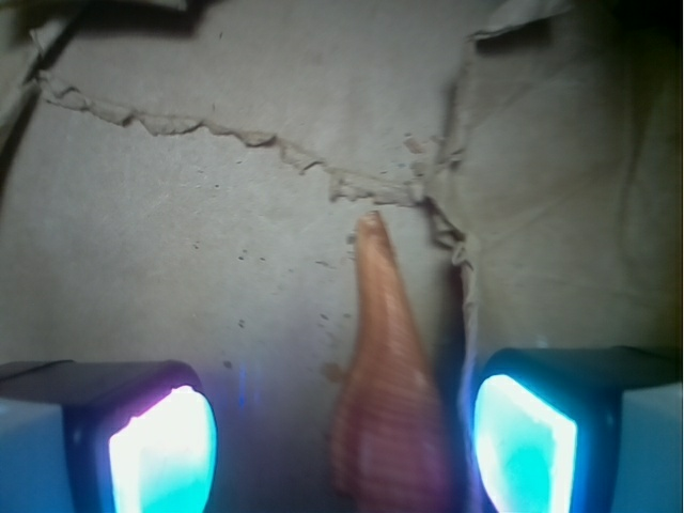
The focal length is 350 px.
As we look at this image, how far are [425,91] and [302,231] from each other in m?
0.05

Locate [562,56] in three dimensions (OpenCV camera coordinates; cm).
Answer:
(6.1, -5.3, 8.4)

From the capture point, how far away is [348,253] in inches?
3.39

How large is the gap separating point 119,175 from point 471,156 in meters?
0.08

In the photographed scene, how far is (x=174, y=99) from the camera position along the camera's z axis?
8.3 centimetres

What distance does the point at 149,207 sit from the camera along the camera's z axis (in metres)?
0.08

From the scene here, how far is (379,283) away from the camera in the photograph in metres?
0.09

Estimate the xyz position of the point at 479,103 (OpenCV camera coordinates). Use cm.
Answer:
(3.6, -3.7, 8.0)

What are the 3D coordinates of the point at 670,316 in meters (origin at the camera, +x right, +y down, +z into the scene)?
(0.086, 0.014, 0.079)

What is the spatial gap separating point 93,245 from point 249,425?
0.06 m

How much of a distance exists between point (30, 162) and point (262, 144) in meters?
0.06

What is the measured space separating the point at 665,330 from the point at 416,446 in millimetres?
69

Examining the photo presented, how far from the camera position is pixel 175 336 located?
8.2 centimetres

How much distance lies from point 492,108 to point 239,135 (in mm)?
61

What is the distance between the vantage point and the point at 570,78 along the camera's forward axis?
3.35 inches

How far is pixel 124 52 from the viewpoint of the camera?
0.08 m

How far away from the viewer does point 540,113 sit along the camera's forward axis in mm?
84

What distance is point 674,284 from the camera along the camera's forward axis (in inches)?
3.08
